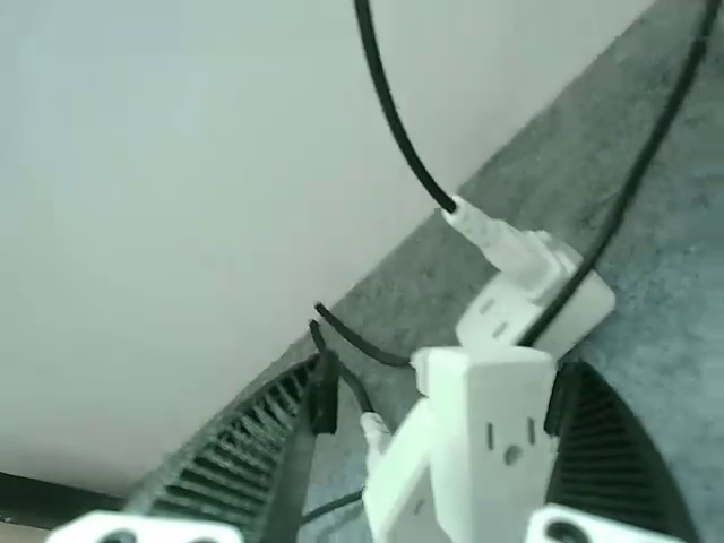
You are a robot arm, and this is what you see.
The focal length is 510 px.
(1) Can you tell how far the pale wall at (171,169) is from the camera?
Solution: 11.7 in.
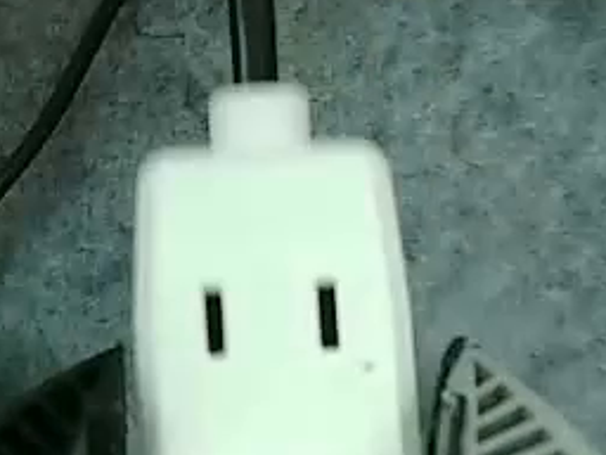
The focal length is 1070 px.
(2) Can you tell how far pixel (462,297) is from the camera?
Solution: 6.2 in.
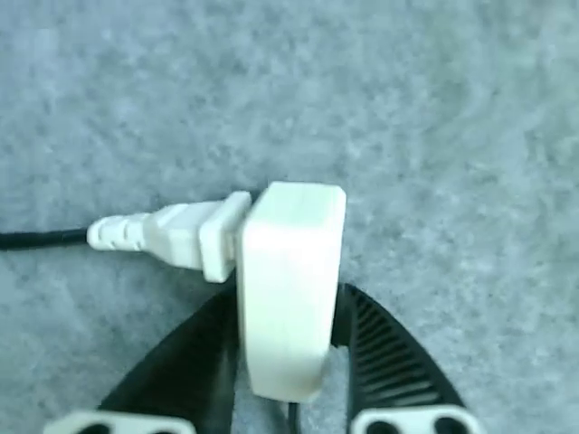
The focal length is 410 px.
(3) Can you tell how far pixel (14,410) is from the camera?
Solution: 6.3 in.
